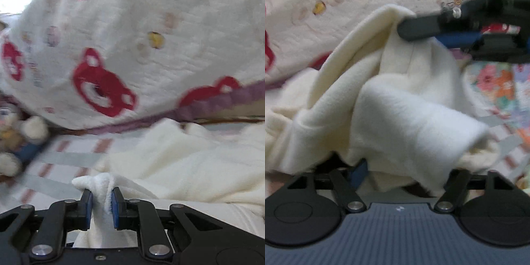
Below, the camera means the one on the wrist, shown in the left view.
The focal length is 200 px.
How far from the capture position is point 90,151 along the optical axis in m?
0.69

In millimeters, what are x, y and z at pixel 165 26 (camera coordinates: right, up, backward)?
(81, 231, -394)

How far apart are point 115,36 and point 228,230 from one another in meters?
0.49

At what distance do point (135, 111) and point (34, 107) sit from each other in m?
0.51

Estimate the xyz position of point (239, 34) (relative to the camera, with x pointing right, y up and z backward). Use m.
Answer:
(0.222, 0.197, -0.325)

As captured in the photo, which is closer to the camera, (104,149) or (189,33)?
(189,33)

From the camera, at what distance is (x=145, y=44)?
44.7cm

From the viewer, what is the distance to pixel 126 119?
0.67m

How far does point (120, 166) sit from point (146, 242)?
0.41 m

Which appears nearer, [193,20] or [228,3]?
[228,3]

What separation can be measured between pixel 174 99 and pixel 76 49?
318 millimetres

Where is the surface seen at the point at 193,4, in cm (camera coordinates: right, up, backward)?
(13.3, 25.5, -32.9)

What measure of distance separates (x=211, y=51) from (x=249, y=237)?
408 millimetres

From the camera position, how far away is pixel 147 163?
41.4 centimetres

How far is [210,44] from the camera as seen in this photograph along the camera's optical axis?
37.4 cm

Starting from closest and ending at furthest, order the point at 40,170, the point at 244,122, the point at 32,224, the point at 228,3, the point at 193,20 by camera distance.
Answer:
the point at 32,224 < the point at 228,3 < the point at 193,20 < the point at 244,122 < the point at 40,170

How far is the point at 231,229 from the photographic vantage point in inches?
2.64

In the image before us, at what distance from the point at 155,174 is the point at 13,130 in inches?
27.96

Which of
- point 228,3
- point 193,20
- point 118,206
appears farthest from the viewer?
point 193,20

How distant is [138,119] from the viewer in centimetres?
64.2

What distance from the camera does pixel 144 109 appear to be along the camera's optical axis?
0.60 meters

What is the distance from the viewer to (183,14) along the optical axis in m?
0.35

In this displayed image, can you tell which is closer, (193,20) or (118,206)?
(118,206)
